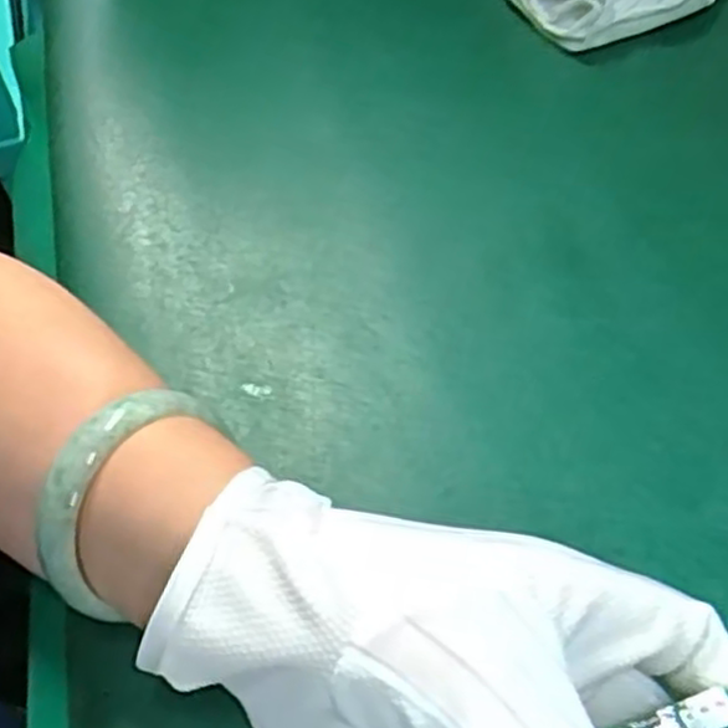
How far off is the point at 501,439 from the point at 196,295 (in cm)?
13.8

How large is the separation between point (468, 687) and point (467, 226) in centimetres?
23.8

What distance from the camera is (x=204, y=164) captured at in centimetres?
40.8

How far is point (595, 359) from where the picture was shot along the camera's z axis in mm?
334

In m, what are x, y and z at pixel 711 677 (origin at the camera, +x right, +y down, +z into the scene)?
(0.086, 0.078, 0.226)

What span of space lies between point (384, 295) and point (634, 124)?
0.15 meters

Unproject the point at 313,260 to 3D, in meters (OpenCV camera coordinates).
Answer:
(-0.022, -0.045, 0.372)

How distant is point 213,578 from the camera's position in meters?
0.20

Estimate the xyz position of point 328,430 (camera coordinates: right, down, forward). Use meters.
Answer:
(-0.013, 0.025, 0.319)

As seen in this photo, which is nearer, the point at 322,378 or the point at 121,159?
the point at 322,378

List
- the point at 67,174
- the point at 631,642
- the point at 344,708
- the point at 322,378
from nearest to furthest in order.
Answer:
the point at 344,708 → the point at 631,642 → the point at 322,378 → the point at 67,174

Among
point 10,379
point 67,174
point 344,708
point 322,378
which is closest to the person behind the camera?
point 344,708

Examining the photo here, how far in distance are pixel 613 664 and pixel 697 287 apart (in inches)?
7.31

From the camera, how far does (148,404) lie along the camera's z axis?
0.803 ft

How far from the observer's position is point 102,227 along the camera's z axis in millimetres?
372

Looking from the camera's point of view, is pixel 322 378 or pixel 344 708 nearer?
pixel 344 708

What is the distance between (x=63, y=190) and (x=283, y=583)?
260mm

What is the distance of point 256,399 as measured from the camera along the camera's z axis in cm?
32.6

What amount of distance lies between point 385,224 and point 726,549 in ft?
0.62

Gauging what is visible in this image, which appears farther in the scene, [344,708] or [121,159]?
[121,159]

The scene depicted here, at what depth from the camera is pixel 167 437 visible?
0.24 metres

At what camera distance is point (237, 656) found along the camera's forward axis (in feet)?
0.64

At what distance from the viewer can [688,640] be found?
0.731 ft
